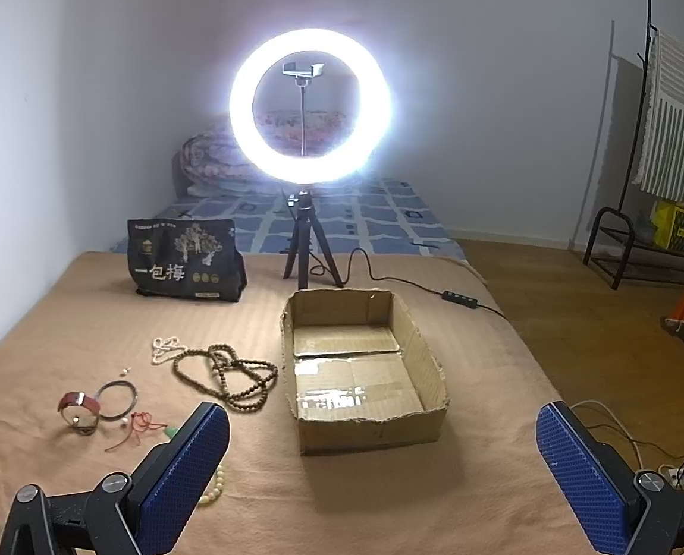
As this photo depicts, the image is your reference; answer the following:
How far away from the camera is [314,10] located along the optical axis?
1.418 m

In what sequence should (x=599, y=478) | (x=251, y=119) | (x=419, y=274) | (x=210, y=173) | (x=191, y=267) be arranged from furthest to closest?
(x=210, y=173), (x=419, y=274), (x=191, y=267), (x=251, y=119), (x=599, y=478)

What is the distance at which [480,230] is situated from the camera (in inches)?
77.15

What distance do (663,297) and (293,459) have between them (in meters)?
2.134

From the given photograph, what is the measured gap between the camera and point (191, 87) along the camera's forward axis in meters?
1.314

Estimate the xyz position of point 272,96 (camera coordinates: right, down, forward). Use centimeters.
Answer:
(-33.8, -83.9, 153.9)

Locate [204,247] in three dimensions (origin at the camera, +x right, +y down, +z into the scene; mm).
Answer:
(-247, -55, 623)

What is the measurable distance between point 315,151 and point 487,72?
1.516 m

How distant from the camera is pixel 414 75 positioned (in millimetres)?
1589

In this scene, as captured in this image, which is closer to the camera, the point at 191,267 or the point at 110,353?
the point at 110,353

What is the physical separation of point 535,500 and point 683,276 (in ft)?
8.505

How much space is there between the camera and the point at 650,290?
1.514 meters

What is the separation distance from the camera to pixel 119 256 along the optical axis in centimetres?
79.3

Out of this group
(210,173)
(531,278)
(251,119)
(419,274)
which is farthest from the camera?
(531,278)

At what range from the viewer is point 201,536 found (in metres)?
0.261

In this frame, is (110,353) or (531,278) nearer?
(110,353)

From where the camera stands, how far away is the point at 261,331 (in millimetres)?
569

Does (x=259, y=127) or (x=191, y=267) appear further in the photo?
(x=191, y=267)

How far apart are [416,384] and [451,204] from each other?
161.5cm

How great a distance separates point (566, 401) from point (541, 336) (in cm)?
34.9

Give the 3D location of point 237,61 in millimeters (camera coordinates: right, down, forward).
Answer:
(-530, -1039, 1498)

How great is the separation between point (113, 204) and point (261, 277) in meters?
0.590

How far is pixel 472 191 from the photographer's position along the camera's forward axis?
1863 millimetres
